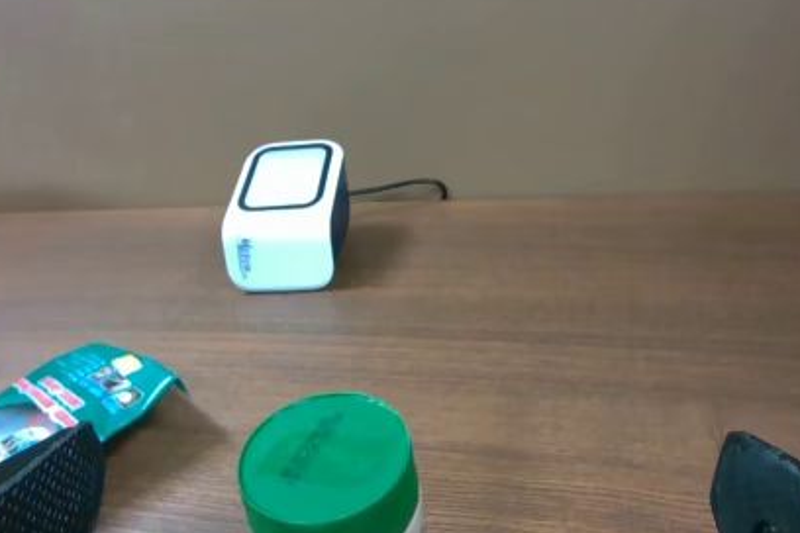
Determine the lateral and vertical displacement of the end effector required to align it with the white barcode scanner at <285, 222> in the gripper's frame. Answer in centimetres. 9.8 to the left, 13.2 down
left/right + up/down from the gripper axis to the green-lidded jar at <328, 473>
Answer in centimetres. 2.9 to the left, 10.3 down
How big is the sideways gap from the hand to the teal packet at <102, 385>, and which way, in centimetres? 18.0 to the left
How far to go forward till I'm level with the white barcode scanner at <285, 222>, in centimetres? 38.1
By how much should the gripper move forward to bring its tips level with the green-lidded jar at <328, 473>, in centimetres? 9.7
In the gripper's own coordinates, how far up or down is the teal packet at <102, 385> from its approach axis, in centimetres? 16.7 down
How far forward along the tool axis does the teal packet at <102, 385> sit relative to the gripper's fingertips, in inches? 8.9
